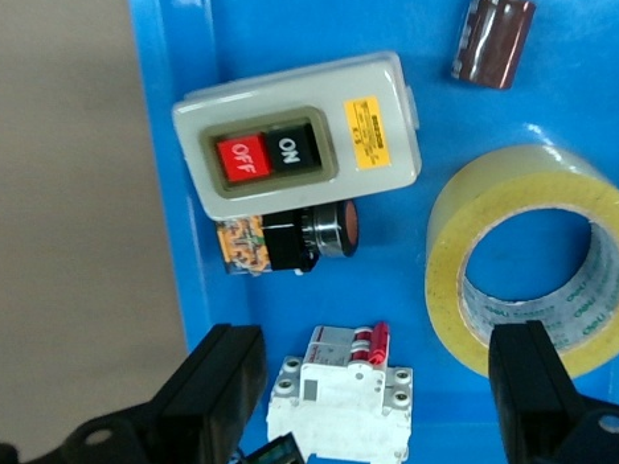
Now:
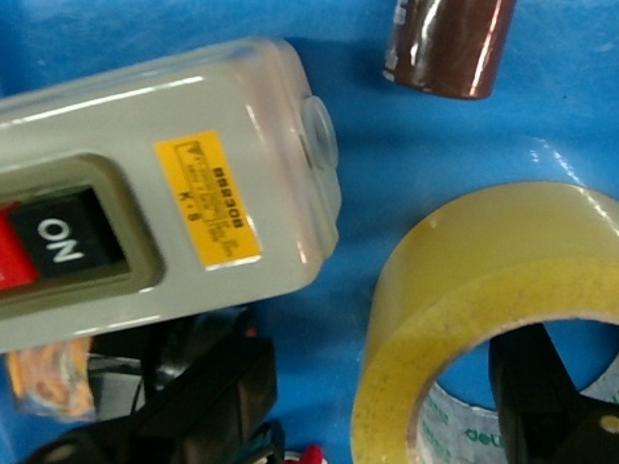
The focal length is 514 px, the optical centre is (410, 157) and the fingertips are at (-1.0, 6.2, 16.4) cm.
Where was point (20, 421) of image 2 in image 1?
[228, 279]
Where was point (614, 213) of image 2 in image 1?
[578, 159]
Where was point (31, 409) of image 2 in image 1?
[235, 270]
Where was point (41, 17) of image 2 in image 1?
[250, 35]
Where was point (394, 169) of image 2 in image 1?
[449, 134]
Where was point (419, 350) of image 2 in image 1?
[468, 223]
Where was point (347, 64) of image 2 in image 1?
[426, 69]
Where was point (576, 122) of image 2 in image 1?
[558, 108]
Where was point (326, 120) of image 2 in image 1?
[413, 101]
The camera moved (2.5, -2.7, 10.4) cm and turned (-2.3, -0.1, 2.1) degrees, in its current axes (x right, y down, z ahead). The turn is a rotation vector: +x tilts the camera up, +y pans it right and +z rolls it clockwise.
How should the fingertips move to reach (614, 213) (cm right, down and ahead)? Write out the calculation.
Same point in image 1: (578, 159)
Lens distortion: small
Without the rotation = (578, 159) rotated by (2.3, 0.1, -2.1) degrees = (579, 132)
Disparity in y = 132 - 213 = -81 px
Pixels from centre = 132 - 157 = -25 px
Depth = (focal length * move down - pixels from centre * move ahead) / disparity = (514 * (-2.7) - (-25) * 10.4) / (-81) = (-1387.8 - (-260)) / (-81) = -1127.8 / (-81) = 13.9 cm
Right of the camera = (x - centre x) * depth / focal length = (614 - 410) * 13.9 / 514 = 5.5 cm
Down from the camera = (y - centre y) * depth / focal length = (213 - 157) * 13.9 / 514 = 1.5 cm
Offset = (right, down, depth) - fingertips = (5.5, 1.5, 13.9) - (-1.0, 6.2, 16.4) = (6.5, -4.7, -2.5) cm
If I closed now, would that point be between the fingertips? no
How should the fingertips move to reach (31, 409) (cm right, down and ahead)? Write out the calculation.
Same point in image 1: (235, 270)
Lens distortion: small
Without the rotation = (235, 270) rotated by (2.3, 0.1, -2.1) degrees = (241, 255)
Disparity in x = 241 - 31 = 210 px
Pixels from centre = 241 - 410 = -169 px
Depth = (focal length * move right - pixels from centre * move ahead) / disparity = (514 * 2.5 - (-169) * 10.4) / 210 = (1285 - (-1757.6)) / 210 = 3042.6 / 210 = 14.5 cm
Right of the camera = (x - centre x) * depth / focal length = (31 - 410) * 14.5 / 514 = -10.7 cm
Down from the camera = (y - centre y) * depth / focal length = (409 - 157) * 14.5 / 514 = 7.1 cm
Offset = (right, down, depth) - fingertips = (-10.7, 7.1, 14.5) - (-1.0, 6.2, 16.4) = (-9.7, 0.9, -1.9) cm
If I closed now, would that point be between the fingertips? no
